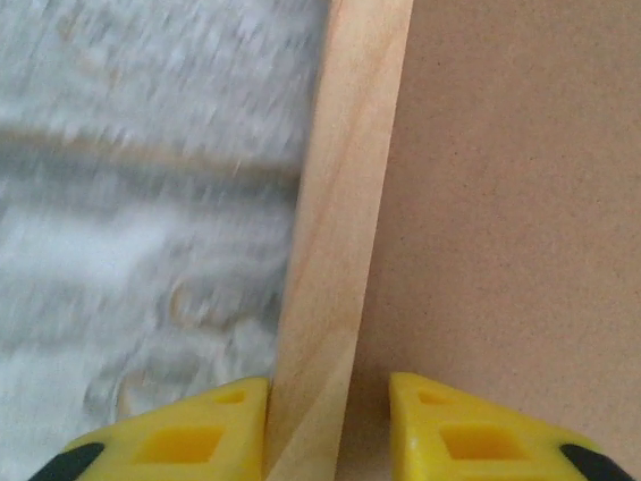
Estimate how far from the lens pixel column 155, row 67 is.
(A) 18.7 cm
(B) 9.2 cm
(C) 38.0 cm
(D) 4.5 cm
(B) 9.2 cm
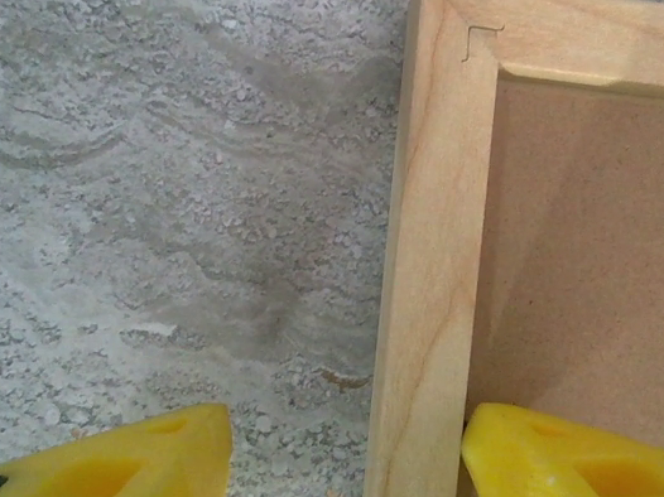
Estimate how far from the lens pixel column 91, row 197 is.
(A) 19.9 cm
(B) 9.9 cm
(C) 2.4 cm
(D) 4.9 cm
(B) 9.9 cm
